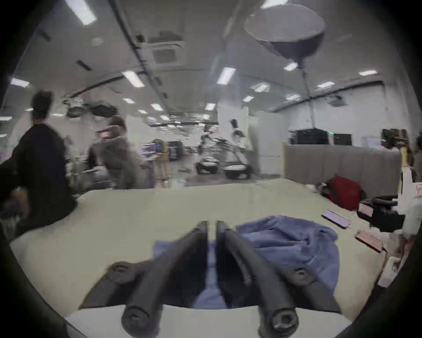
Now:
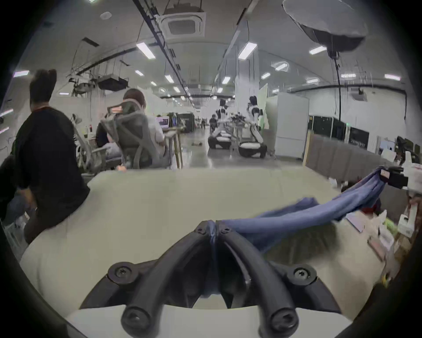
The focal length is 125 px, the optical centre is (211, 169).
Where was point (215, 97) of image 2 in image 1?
[202, 124]
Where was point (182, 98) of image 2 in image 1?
[170, 125]
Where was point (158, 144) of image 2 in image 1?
[140, 167]
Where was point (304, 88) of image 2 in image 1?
[284, 106]
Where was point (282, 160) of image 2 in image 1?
[268, 177]
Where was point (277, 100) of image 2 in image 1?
[257, 120]
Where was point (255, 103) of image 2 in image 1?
[236, 126]
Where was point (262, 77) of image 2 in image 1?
[244, 100]
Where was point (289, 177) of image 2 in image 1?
[263, 188]
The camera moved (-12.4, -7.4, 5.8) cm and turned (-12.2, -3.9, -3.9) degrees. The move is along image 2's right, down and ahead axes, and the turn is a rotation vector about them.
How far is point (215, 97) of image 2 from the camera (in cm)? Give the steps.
Same point in image 1: (202, 124)
Lens distortion: too large to triangulate
Estimated depth ≈ 618.6 cm
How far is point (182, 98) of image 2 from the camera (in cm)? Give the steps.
Same point in image 1: (170, 125)
Lens distortion: too large to triangulate
Estimated depth ≈ 613.0 cm
